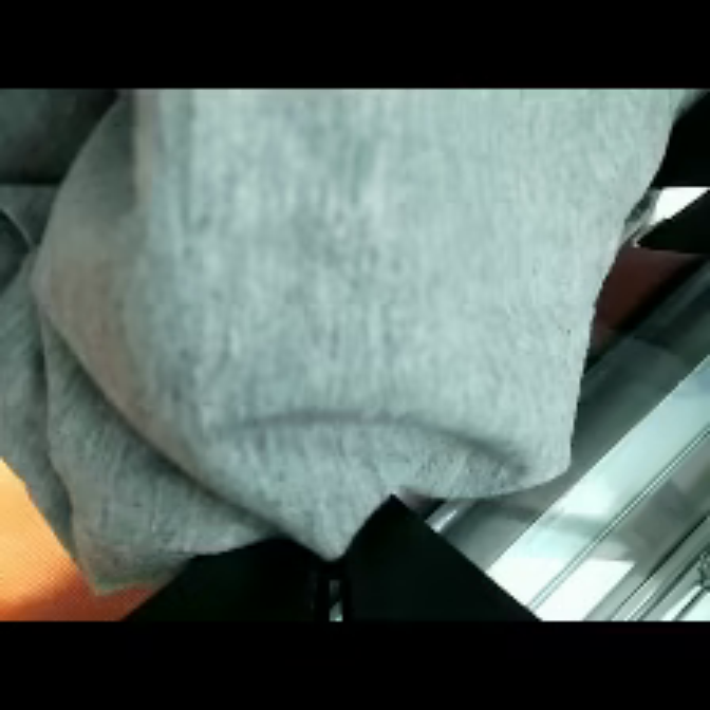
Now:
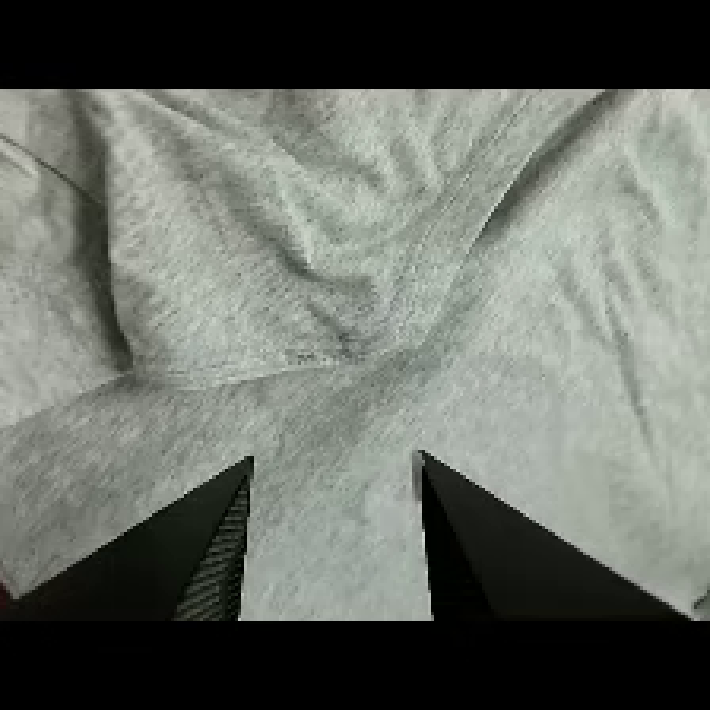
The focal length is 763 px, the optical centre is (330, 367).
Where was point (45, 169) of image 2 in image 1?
out of view
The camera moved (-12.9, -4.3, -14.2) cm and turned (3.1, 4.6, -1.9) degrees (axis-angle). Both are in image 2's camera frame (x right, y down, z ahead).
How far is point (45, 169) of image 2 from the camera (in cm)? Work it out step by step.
In image 1: out of view, so can't triangulate
Estimated depth: about 20.9 cm
